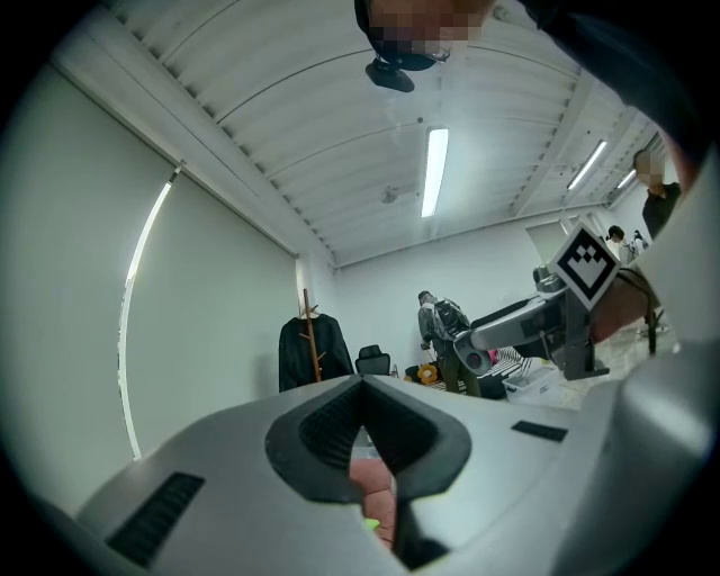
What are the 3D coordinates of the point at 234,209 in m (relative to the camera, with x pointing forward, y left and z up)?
(1.410, 1.288, 0.792)

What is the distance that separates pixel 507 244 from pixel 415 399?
4487 millimetres

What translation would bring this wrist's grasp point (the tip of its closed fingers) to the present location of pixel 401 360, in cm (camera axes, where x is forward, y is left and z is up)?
(275.7, -71.8, -127.2)

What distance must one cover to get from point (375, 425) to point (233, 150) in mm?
2102

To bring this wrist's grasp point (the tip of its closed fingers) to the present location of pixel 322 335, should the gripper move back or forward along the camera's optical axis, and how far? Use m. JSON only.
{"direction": "forward", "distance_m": 1.297}

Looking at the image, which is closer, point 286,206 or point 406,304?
point 286,206

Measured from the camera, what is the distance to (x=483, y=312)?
9.184 feet

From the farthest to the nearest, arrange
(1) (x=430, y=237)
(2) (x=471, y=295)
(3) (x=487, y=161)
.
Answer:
1. (1) (x=430, y=237)
2. (2) (x=471, y=295)
3. (3) (x=487, y=161)

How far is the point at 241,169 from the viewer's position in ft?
4.129

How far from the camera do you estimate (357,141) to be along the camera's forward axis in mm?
1445

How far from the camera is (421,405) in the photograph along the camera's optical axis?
6.9 centimetres

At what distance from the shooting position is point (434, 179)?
1.614 metres

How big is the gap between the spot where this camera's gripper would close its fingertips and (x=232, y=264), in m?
1.695

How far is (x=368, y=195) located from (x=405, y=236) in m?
1.441

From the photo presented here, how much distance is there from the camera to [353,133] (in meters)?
1.352

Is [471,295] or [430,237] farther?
[430,237]

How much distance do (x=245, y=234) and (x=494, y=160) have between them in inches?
133.85

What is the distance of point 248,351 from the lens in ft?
4.046

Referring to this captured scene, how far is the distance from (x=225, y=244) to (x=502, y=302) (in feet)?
14.187

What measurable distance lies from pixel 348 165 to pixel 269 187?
946 mm

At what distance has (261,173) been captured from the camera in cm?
150.8

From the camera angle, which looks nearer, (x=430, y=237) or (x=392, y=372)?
(x=392, y=372)

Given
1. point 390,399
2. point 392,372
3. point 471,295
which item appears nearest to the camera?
point 390,399

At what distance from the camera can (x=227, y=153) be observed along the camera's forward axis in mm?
1067

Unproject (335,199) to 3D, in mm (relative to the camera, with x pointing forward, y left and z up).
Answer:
(2171, 343, 1208)

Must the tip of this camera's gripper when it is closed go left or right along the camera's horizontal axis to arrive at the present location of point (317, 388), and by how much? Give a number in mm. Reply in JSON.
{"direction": "left", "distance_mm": 34}

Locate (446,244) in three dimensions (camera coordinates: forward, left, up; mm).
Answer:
(3292, -1795, 895)
